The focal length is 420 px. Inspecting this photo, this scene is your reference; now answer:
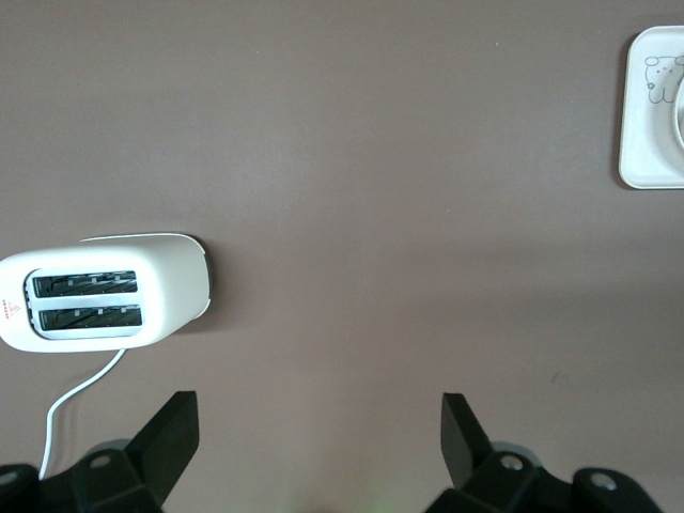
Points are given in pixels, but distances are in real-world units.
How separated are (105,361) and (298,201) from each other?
414mm

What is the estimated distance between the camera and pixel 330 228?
631mm

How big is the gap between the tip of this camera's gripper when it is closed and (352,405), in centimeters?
53.6

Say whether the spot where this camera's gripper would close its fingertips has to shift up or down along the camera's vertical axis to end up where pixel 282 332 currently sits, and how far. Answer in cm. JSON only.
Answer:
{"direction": "down", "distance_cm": 5.2}

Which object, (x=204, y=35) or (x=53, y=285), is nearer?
(x=53, y=285)

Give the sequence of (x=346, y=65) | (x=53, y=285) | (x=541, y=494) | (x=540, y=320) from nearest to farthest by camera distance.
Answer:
(x=541, y=494) → (x=53, y=285) → (x=346, y=65) → (x=540, y=320)

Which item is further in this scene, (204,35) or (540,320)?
(540,320)

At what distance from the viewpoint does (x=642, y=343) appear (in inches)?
25.24

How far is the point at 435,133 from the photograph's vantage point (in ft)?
1.987

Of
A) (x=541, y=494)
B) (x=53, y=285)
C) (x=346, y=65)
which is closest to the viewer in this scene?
(x=541, y=494)

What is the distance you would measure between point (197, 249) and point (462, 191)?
1.331 ft

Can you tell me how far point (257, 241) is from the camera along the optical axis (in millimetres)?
637

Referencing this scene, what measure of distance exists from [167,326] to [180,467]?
0.421m

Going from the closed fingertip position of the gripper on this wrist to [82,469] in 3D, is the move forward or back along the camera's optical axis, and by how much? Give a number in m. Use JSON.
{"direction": "back", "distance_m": 0.063}

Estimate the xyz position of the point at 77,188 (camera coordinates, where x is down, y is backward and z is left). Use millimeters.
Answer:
(-112, -635, 414)

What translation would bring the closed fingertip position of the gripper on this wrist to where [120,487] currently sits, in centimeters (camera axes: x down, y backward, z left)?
(-1.2, 7.3, 4.0)

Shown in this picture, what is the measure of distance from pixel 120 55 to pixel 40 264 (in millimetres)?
328

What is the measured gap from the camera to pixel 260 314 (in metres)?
0.654

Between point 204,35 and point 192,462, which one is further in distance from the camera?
point 192,462

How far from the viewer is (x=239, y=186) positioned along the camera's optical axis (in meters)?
0.626

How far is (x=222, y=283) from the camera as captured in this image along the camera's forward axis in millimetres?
649

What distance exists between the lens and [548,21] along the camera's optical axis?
579mm

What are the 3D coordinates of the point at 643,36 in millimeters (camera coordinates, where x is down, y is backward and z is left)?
(-312, -572, -415)

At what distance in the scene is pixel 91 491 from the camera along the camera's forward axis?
0.093m

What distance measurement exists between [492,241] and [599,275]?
0.173 meters

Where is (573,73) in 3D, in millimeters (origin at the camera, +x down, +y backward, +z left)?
(-269, -588, -326)

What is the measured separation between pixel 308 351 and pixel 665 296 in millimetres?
557
